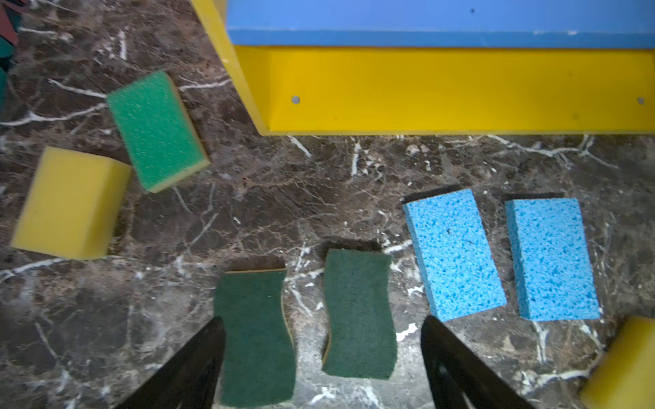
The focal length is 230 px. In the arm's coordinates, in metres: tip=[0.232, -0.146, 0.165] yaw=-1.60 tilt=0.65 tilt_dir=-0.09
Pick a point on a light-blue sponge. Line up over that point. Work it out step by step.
Light-blue sponge: pixel (451, 244)
Where the gripper would land: (311, 275)
Error right in the image ≈ 0.152 m
Error up in the image ≈ 0.030 m
Image right, in the arm's axes = (cos(yaw), sin(yaw)) = (cos(-1.60), sin(-1.60)) = (-0.029, -1.000)
Image up, in the arm's axes = (-sin(yaw), cos(yaw)) = (1.000, -0.029)
Move = error right × image right + error up × image up = 0.152 × (-0.029, -1.000) + 0.030 × (1.000, -0.029) = (0.026, -0.153) m
Target = tip + move = (0.232, -0.146) + (0.026, -0.153) = (0.258, -0.299) m
Distance to move = √(0.026² + (-0.153)²) = 0.155 m
Lined up already (within 0.02 m)? 0.155 ≥ 0.02, so no
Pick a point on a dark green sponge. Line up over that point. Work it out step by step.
Dark green sponge: pixel (360, 354)
Where the gripper would land: (311, 275)
Error right in the image ≈ 0.047 m
Error up in the image ≈ -0.067 m
Image right, in the arm's axes = (cos(yaw), sin(yaw)) = (cos(-1.60), sin(-1.60)) = (-0.029, -1.000)
Image up, in the arm's axes = (-sin(yaw), cos(yaw)) = (1.000, -0.029)
Move = error right × image right + error up × image up = 0.047 × (-0.029, -1.000) + (-0.067) × (1.000, -0.029) = (-0.068, -0.045) m
Target = tip + move = (0.232, -0.146) + (-0.068, -0.045) = (0.164, -0.191) m
Distance to move = √((-0.068)² + (-0.045)²) = 0.082 m
Lined up already (within 0.02 m)? 0.082 ≥ 0.02, so no
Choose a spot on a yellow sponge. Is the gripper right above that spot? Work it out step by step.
Yellow sponge: pixel (67, 220)
Where the gripper would land: (311, 275)
Error right in the image ≈ -0.242 m
Error up in the image ≈ 0.053 m
Image right, in the arm's axes = (cos(yaw), sin(yaw)) = (cos(-1.60), sin(-1.60)) = (-0.029, -1.000)
Image up, in the arm's axes = (-sin(yaw), cos(yaw)) = (1.000, -0.029)
Move = error right × image right + error up × image up = -0.242 × (-0.029, -1.000) + 0.053 × (1.000, -0.029) = (0.060, 0.240) m
Target = tip + move = (0.232, -0.146) + (0.060, 0.240) = (0.292, 0.094) m
Distance to move = √(0.060² + 0.240²) = 0.247 m
Lined up (within 0.02 m)? 0.247 ≥ 0.02, so no
